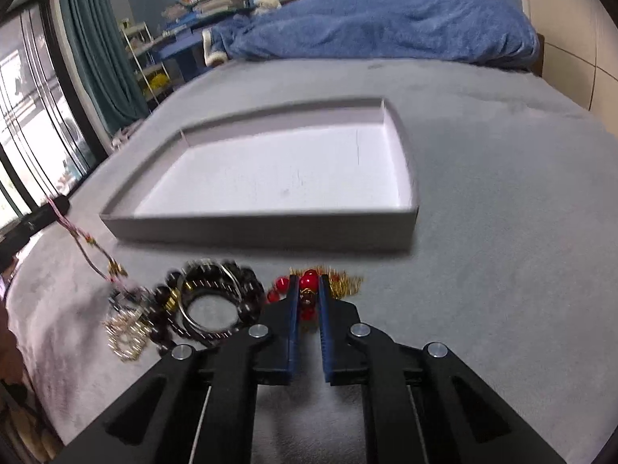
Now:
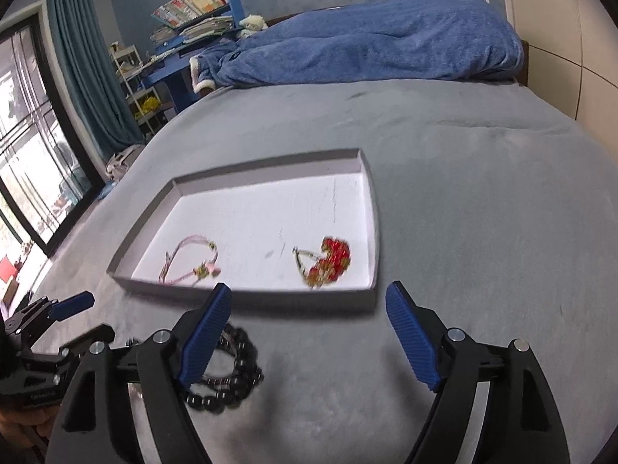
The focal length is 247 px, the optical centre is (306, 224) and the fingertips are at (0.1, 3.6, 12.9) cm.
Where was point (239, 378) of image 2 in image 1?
[243, 325]
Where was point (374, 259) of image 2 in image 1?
[407, 189]
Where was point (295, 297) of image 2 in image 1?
[317, 229]
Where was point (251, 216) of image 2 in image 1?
[266, 160]
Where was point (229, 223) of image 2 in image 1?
[240, 166]
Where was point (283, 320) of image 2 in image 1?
[301, 259]
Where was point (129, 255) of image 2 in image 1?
[128, 198]
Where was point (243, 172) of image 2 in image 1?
[258, 120]
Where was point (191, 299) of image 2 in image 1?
[195, 240]
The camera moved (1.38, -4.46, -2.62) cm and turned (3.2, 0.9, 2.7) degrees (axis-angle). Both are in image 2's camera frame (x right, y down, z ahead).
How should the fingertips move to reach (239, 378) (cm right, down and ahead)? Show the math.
Same point in image 1: (243, 325)
Lens distortion: too large to triangulate
Estimated depth ~ 14.2 cm
Right of the camera ~ -4.6 cm
Down from the camera ~ 10.7 cm
Offset = (right, down, depth) - fingertips = (-4.6, 10.7, 14.2) - (0.1, 3.6, 12.9) = (-4.7, 7.1, 1.3) cm
If I closed now, would that point be between the fingertips? no
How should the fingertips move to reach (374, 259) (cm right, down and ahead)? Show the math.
Same point in image 1: (407, 189)
Lens distortion: too large to triangulate
Estimated depth ~ 18.5 cm
Right of the camera ~ 5.3 cm
Down from the camera ~ 2.8 cm
Offset = (right, down, depth) - fingertips = (5.3, 2.8, 18.5) - (0.1, 3.6, 12.9) = (5.2, -0.8, 5.6) cm
If I closed now, would that point be between the fingertips? no
